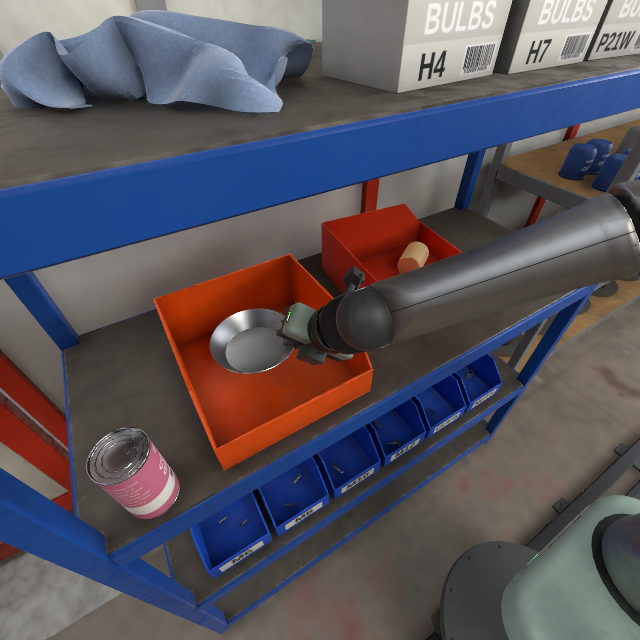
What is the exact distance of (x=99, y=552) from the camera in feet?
1.433

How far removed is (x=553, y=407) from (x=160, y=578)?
167.3 cm

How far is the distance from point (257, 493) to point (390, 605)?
601 millimetres

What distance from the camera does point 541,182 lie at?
111.2cm

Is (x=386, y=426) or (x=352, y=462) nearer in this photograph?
(x=352, y=462)

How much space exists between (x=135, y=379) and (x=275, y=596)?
91.8 cm

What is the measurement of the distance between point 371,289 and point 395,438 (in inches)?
30.62

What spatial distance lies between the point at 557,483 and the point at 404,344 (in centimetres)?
114.5

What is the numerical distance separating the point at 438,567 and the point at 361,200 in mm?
1231

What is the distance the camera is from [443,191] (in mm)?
1243

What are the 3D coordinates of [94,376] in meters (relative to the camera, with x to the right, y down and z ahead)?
(-0.433, 0.108, 0.663)

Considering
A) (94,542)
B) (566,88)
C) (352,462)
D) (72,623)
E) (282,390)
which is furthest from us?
(72,623)

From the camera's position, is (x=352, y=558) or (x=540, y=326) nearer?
(x=352, y=558)

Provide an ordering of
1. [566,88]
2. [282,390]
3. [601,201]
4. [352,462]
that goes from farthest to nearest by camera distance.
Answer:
[352,462], [282,390], [566,88], [601,201]

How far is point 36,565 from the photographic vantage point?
116.9cm

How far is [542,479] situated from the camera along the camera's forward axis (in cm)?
135.9

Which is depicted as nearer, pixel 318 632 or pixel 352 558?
pixel 318 632

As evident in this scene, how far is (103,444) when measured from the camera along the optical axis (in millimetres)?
431

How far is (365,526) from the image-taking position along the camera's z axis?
119.1cm

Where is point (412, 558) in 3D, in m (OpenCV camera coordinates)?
(0.315, 0.812, 1.176)

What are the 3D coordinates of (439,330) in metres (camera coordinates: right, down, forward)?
(0.257, 0.023, 0.742)

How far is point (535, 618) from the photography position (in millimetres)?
473

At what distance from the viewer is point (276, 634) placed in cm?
104.1
